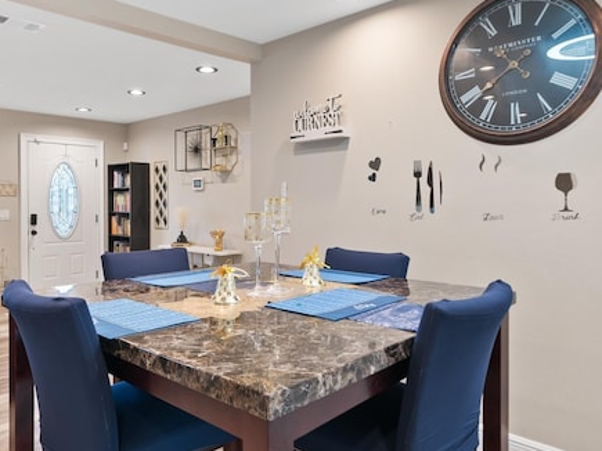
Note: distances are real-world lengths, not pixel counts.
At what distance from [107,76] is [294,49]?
6.45 ft

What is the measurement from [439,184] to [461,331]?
5.27ft

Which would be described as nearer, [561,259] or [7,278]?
[561,259]

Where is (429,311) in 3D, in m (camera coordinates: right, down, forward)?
(0.28, 0.19, 1.09)

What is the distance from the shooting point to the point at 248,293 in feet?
5.54

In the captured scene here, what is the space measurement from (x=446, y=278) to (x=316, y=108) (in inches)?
52.8

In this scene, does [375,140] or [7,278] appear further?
[7,278]

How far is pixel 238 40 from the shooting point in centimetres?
332

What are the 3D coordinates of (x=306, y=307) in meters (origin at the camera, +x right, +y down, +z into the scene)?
(0.01, 0.25, 1.47)

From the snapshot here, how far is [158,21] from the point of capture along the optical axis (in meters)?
2.90

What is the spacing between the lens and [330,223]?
10.2ft

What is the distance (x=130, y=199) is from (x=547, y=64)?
16.6 feet

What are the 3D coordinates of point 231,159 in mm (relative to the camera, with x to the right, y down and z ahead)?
(-759, -717, 5232)

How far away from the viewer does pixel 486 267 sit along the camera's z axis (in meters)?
2.47

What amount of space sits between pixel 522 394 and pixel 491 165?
1.11m

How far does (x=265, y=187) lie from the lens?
3.49 m

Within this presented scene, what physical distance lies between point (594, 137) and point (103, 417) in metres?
2.16

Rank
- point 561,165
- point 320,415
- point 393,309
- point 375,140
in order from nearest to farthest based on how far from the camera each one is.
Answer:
point 320,415 → point 393,309 → point 561,165 → point 375,140

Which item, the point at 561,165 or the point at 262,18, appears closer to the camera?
the point at 561,165

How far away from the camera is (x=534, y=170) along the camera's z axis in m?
2.31

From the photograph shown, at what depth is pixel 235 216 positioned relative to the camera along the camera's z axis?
17.1ft

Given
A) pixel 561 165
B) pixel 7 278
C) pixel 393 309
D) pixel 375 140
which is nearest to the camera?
pixel 393 309

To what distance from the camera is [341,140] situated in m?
3.04
